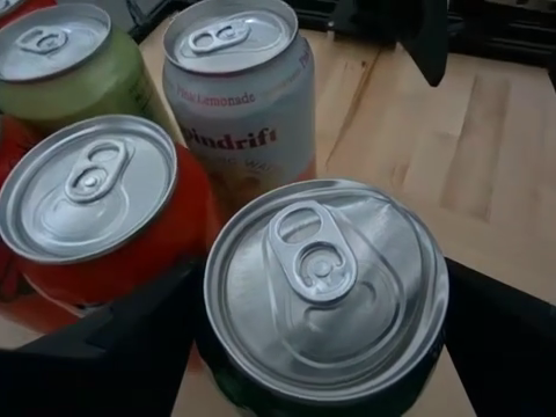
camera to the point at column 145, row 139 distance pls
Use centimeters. 12.0
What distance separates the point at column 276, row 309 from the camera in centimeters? 8.4
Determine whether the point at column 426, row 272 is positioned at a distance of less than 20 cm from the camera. yep
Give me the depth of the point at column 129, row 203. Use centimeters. 10.7
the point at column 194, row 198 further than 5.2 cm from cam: yep
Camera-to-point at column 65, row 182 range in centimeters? 11.3
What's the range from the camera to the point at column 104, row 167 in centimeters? 11.4
